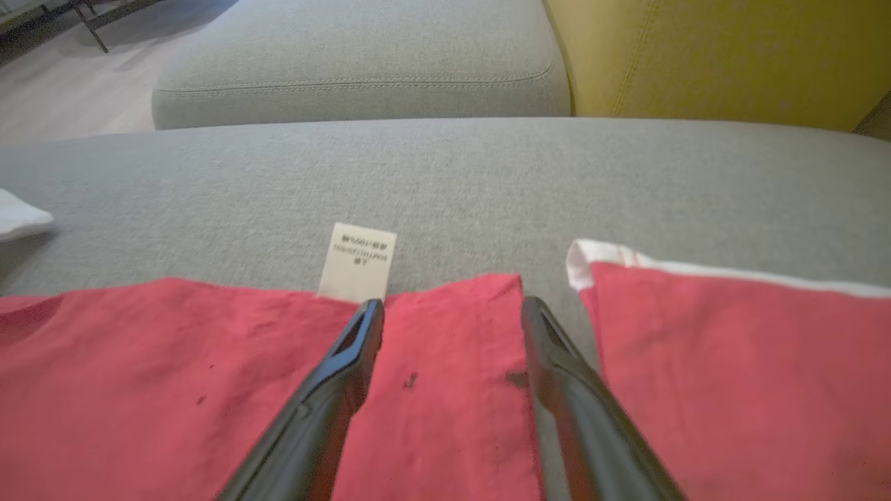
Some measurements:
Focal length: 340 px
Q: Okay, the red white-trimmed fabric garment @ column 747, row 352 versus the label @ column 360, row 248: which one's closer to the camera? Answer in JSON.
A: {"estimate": "red white-trimmed fabric garment"}
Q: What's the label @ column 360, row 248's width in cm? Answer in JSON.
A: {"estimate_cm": 2.5}
